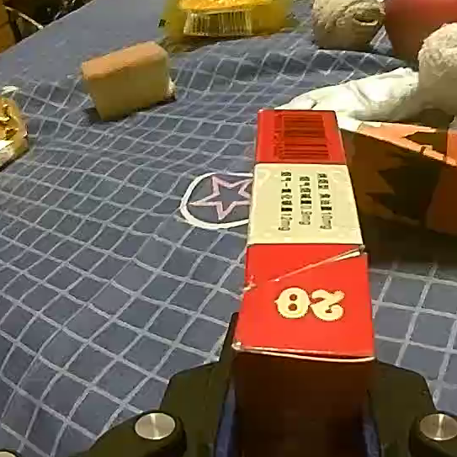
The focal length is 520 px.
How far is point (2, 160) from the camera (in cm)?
25.5
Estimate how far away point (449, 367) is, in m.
0.136
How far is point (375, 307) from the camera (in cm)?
15.6
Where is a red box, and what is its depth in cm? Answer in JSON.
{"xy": [305, 319], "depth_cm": 8.6}
